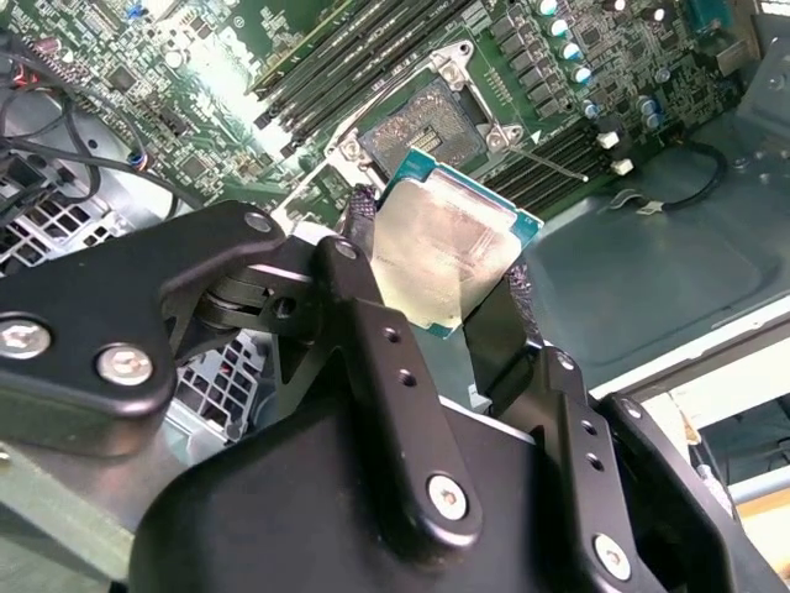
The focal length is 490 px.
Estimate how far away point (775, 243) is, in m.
0.203
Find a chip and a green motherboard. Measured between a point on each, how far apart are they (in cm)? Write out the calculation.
Chip: pixel (121, 80), depth: about 27.1 cm
Green motherboard: pixel (248, 95), depth: about 27.5 cm
Offset in the image plane: about 7.1 cm
Depth offset = 27.5 - 27.1 = 0.4 cm
Total distance = sqrt(offset in the image plane^2 + depth offset^2) = sqrt(7.1^2 + 0.4^2) = 7.1 cm
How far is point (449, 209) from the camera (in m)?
0.134
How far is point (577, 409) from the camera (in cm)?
9.8
